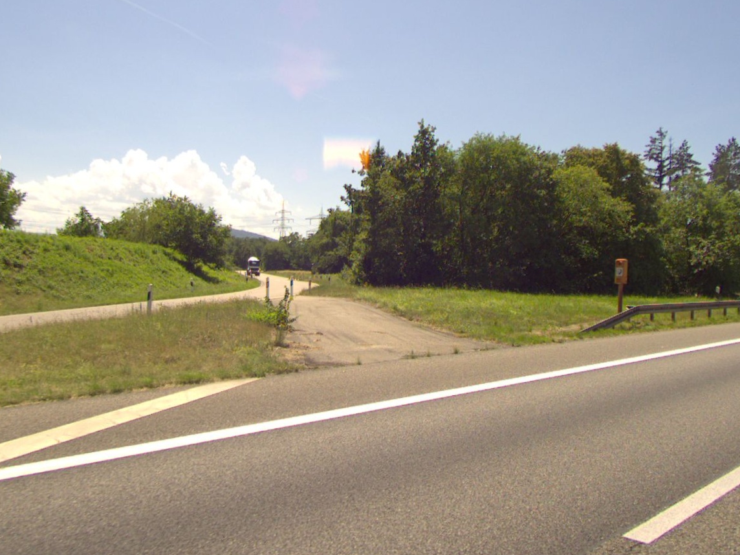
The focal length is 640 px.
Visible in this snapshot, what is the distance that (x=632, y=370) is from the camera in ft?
36.8

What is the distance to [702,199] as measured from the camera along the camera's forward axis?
49.9m

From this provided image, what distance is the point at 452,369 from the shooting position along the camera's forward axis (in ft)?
36.7

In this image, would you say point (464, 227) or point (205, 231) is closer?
point (464, 227)

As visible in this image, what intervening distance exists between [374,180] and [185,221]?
21424mm

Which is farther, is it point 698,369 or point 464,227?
point 464,227

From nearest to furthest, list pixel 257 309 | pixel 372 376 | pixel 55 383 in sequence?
pixel 55 383, pixel 372 376, pixel 257 309

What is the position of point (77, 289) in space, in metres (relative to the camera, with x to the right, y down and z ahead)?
(-14.47, 0.59, 30.48)

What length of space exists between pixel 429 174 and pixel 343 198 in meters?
31.8

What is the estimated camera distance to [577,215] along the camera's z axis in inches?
1725

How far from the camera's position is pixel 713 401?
8.55 metres

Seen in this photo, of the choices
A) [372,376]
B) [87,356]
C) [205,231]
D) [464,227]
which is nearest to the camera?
[372,376]

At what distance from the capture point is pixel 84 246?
38.5 metres

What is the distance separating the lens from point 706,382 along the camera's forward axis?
10144 mm

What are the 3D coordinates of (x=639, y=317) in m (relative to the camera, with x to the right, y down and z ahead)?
(9.21, 1.32, 23.38)

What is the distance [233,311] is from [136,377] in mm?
8719

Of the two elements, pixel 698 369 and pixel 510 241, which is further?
pixel 510 241

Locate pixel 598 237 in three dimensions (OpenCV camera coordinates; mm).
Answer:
(15539, -2694, 46417)

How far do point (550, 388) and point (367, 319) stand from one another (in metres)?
11.2

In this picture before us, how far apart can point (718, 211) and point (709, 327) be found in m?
29.9

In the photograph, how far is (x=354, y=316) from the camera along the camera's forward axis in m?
21.0

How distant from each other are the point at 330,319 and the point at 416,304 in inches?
162

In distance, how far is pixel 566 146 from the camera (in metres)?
47.5
